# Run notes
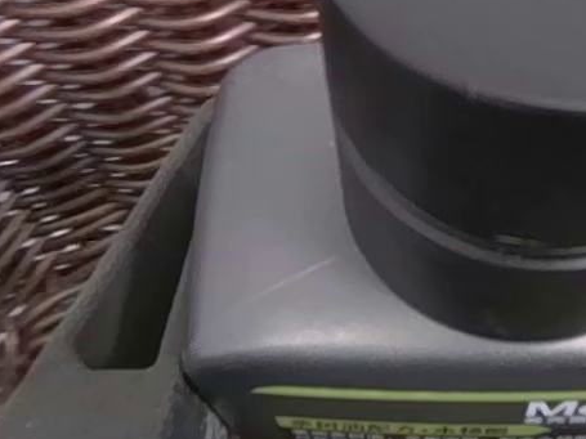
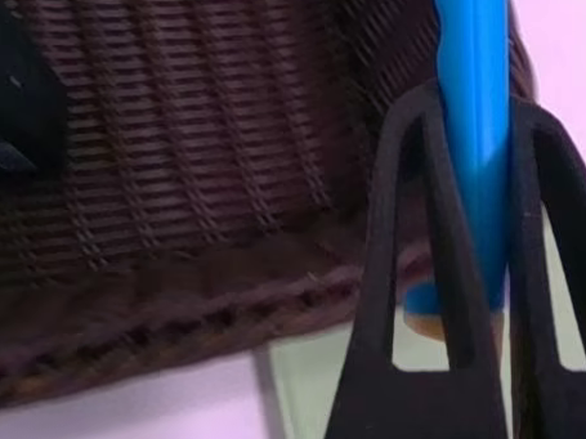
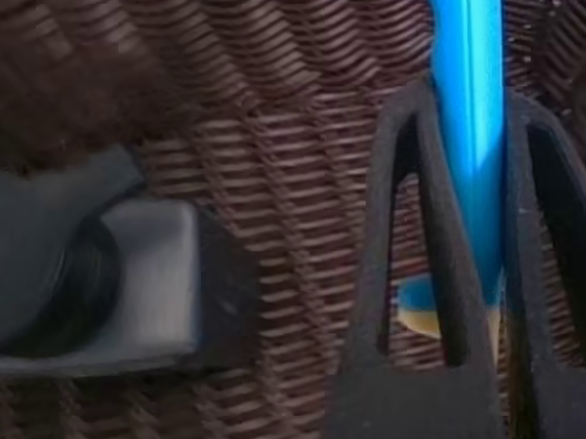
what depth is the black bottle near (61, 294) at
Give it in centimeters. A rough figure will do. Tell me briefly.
Roughly 15 cm from the viewpoint.

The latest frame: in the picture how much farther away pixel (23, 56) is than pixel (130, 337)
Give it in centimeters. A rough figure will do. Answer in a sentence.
Pixel (23, 56) sits 7 cm further back.

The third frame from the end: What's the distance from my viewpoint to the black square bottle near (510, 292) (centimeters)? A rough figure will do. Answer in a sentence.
It's roughly 6 cm from the lens.

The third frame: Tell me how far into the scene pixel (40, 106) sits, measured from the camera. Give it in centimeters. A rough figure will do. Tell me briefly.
28 cm or so.

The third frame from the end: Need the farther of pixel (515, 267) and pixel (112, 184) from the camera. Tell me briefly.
pixel (112, 184)

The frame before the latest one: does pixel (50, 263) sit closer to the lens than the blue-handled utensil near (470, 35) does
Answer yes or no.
no

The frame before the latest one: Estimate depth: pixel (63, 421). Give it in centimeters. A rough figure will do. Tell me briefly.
Looks like 32 cm.

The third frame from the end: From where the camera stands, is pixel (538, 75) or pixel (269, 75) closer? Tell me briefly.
Pixel (538, 75), it seems.

